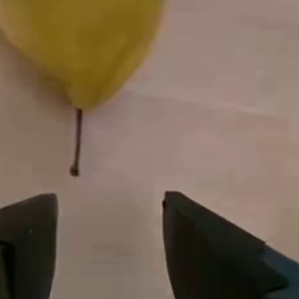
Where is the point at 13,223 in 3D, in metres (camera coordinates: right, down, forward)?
(-0.026, 0.014, 0.076)

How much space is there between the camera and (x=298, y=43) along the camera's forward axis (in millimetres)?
152

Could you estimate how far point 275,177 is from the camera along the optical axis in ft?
0.487

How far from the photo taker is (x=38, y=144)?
0.400 feet

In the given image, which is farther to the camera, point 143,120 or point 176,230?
point 143,120

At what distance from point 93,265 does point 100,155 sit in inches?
1.34

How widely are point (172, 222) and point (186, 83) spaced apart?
0.056 m

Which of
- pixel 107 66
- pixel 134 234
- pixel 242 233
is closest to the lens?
pixel 242 233

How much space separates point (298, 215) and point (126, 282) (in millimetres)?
63

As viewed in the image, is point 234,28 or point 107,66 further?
point 234,28

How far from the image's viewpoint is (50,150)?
123 mm

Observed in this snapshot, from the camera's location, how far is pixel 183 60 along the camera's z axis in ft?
0.455

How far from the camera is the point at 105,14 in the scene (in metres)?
0.106

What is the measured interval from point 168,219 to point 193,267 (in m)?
0.017

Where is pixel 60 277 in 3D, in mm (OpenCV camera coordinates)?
(-28, 39, 124)

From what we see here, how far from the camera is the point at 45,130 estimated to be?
12.2 cm

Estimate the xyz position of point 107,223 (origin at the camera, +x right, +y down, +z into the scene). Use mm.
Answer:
(-14, 23, 130)

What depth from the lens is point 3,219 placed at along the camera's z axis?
0.080m

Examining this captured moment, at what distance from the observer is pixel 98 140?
12.9 centimetres

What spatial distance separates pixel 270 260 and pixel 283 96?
0.089 metres

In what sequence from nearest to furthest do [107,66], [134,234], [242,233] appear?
[242,233]
[107,66]
[134,234]

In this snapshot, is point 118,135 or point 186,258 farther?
point 118,135

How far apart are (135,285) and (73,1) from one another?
0.287 feet
